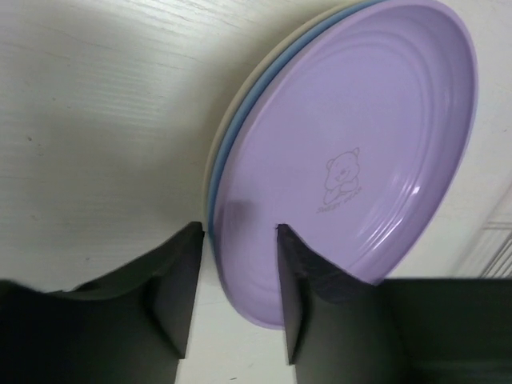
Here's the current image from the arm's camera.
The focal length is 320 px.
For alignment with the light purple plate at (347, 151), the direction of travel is right.
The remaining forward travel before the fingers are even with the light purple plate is 6.0 centimeters.
